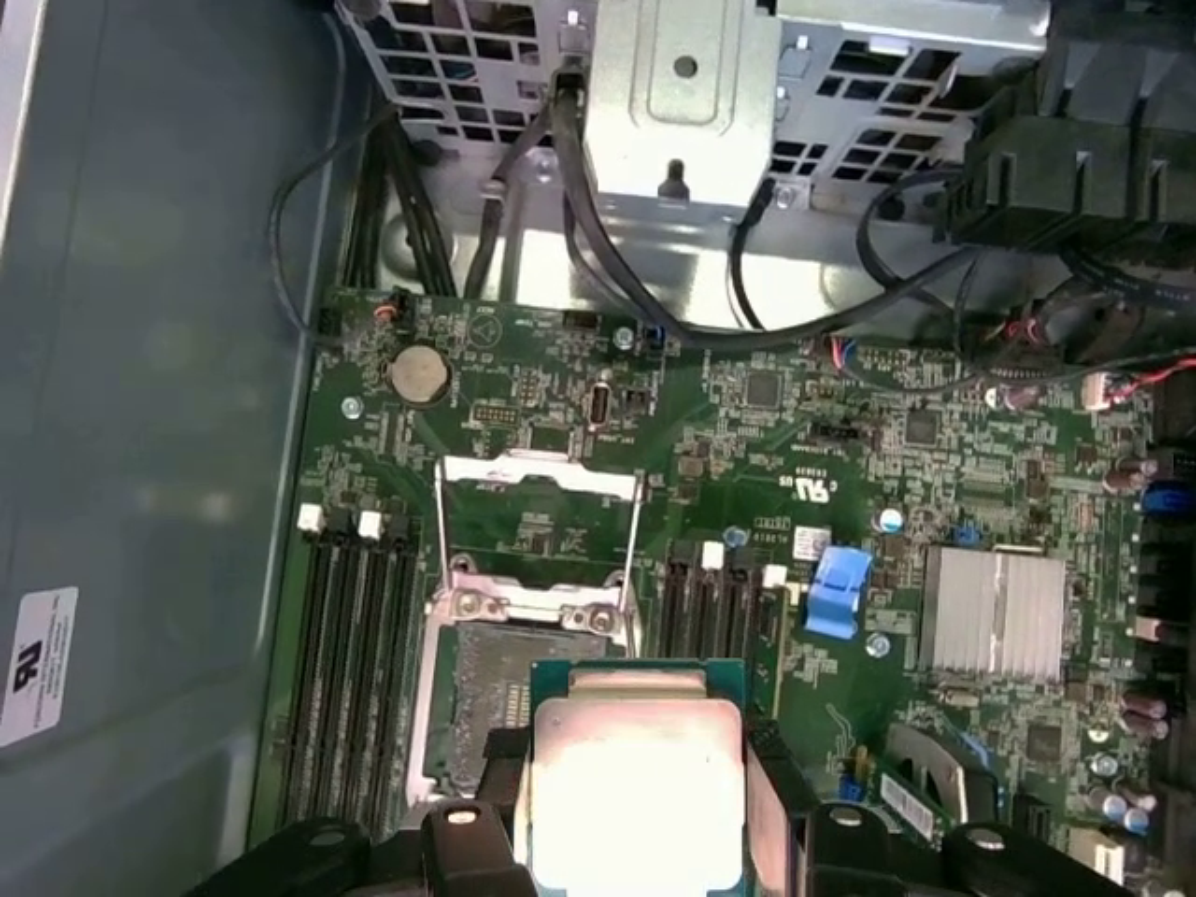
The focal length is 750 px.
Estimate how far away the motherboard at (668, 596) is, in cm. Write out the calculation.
Real size ≈ 30.0 cm
Edges: (284, 563), (1131, 637)
Size in pixels = √((1131 - 284)² + (637 - 563)²) = 850 px
Distance from the camera = focal length × real size / size in pixels = 750 × 30.0 / 850 = 26.5 cm
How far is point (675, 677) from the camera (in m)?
0.158
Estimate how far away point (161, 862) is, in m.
0.210
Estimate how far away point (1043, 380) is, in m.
0.259
